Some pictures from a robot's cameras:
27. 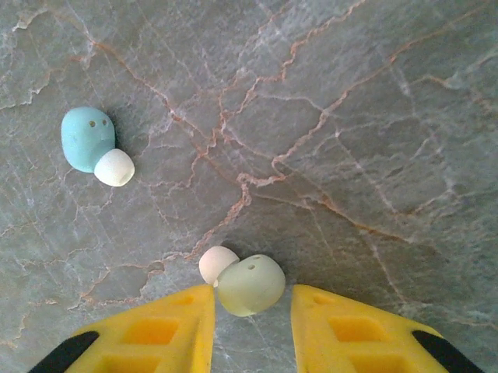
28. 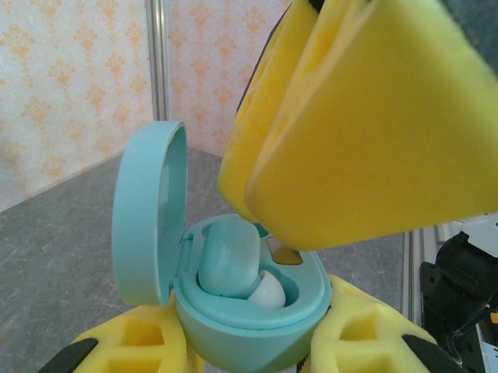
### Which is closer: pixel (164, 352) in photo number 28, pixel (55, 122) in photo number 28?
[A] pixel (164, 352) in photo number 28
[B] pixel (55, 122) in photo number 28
A

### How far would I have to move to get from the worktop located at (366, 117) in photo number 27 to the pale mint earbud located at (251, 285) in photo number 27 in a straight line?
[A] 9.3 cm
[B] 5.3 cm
B

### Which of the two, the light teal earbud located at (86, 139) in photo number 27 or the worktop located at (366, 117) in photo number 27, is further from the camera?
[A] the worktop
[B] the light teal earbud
B

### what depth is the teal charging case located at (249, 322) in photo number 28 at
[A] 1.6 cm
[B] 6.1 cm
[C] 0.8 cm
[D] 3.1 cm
B

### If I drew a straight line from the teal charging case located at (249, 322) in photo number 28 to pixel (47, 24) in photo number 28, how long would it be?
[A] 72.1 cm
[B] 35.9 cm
A

